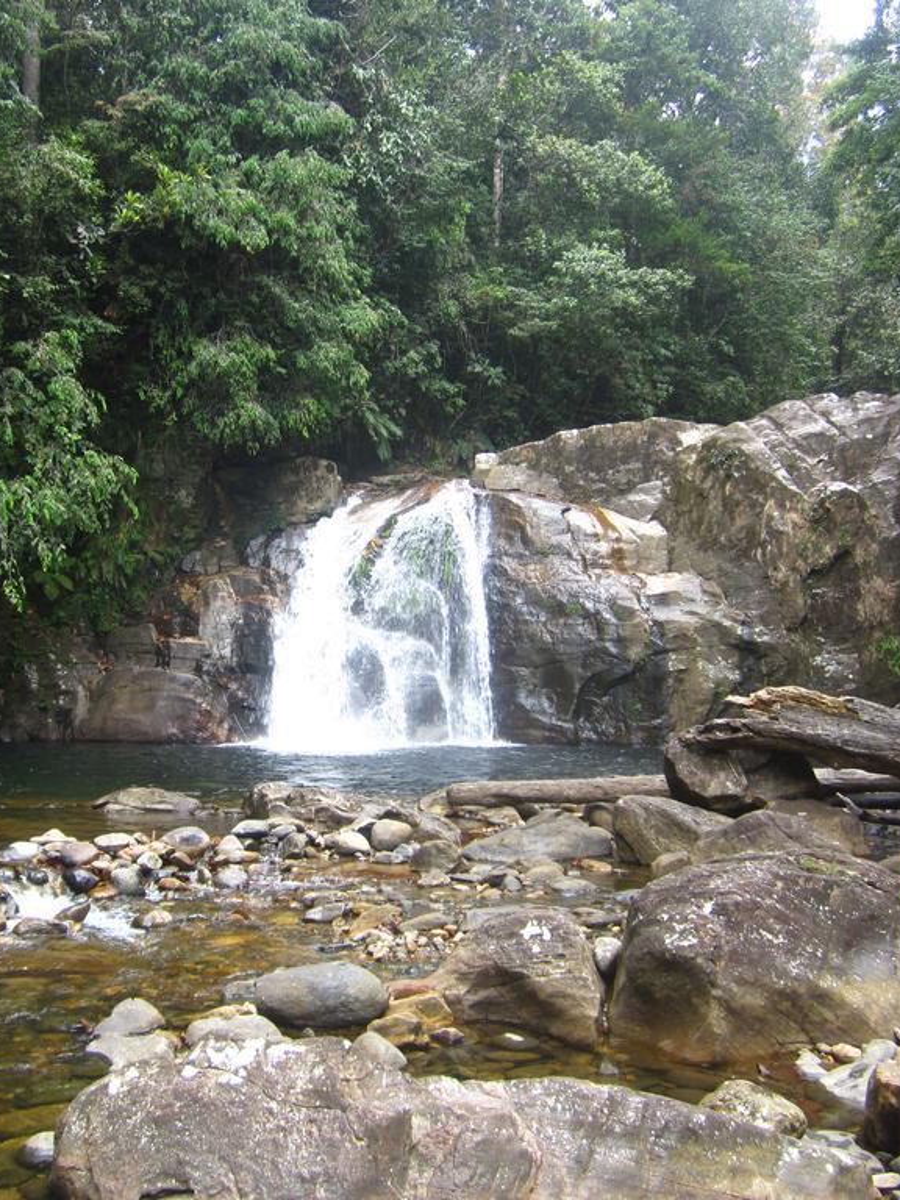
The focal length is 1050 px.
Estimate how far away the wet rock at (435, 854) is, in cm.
716.8
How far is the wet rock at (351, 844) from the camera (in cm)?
759.4
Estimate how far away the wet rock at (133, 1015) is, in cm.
412.1
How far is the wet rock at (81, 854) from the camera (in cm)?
694.5
